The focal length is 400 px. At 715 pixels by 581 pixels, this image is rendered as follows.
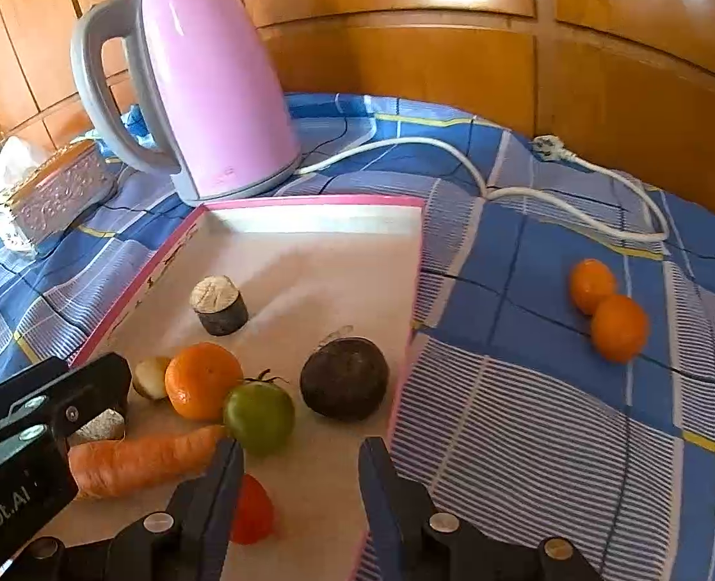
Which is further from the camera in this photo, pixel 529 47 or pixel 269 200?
pixel 529 47

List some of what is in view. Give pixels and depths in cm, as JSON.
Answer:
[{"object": "green tomato", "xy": [258, 417], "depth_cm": 15.7}, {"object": "red tomato", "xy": [254, 510], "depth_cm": 13.3}, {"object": "dark round fruit", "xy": [343, 379], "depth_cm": 17.5}]

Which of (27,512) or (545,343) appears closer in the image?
(27,512)

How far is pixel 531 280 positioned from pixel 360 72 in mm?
351

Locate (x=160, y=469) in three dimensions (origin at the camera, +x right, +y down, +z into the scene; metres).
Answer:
(-0.088, 0.080, 0.148)

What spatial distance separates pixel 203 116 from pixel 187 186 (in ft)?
0.256

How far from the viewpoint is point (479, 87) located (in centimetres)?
40.5

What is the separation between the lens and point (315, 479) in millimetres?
160

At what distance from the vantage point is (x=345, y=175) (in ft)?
1.183

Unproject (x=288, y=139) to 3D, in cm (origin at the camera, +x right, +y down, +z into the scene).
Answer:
(-6.6, -15.5, 37.9)

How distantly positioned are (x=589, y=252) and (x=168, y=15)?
390 mm

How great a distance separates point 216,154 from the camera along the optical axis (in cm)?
33.6

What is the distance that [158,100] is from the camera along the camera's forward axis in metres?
0.291

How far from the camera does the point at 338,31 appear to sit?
0.421 m

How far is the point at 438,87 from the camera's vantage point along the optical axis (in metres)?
0.425

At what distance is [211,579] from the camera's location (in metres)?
0.059

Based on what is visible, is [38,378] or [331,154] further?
[331,154]

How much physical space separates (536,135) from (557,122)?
32mm
